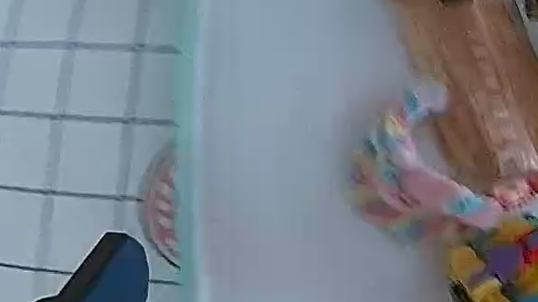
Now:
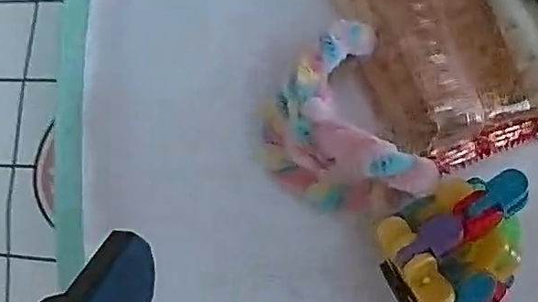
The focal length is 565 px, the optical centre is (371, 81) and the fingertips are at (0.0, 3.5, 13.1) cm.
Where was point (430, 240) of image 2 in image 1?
[496, 267]
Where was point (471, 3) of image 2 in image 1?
[529, 66]
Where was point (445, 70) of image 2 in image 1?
[506, 123]
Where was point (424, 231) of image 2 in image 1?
[490, 259]
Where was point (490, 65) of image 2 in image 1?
out of view
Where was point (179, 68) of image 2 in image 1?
[276, 115]
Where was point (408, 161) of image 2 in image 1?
[480, 202]
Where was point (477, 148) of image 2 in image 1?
[530, 188]
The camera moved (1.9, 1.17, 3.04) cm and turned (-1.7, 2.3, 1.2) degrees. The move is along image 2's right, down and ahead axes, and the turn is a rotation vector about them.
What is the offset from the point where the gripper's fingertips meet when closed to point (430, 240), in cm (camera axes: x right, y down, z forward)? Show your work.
Match in image 1: (496, 267)
Lens distortion: too large to triangulate
Estimated depth ≈ 14.1 cm
Right of the camera = (x - centre x) · depth / focal length = (430 - 371) · 14.1 / 565 = 1.5 cm
Down from the camera = (y - centre y) · depth / focal length = (240 - 81) · 14.1 / 565 = 4.0 cm
From the fingertips = (right, down, depth) - fingertips = (1.5, 4.0, 14.1) - (0.0, 3.5, 13.1) = (1.5, 0.5, 1.0) cm
Would closing now pinch that exact spot? maybe
